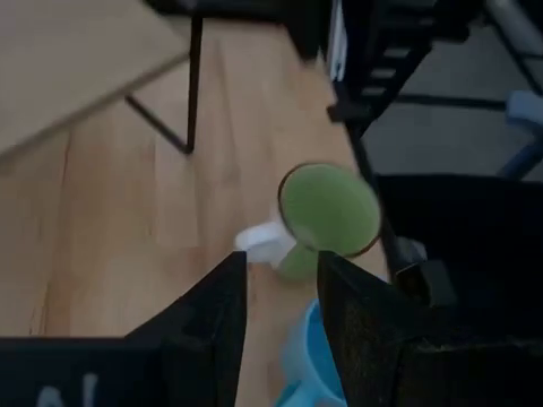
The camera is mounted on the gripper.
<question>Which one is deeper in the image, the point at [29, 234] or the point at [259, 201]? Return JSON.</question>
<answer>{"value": "point at [259, 201]"}</answer>
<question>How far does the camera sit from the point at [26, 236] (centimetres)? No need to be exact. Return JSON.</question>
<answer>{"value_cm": 32}</answer>
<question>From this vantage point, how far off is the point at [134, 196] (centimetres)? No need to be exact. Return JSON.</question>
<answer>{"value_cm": 37}</answer>
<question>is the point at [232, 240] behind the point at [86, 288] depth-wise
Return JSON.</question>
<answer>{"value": true}</answer>
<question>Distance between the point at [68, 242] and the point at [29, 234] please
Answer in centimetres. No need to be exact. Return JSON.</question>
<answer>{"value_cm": 3}</answer>
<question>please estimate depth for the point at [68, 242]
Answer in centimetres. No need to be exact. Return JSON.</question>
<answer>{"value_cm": 33}</answer>
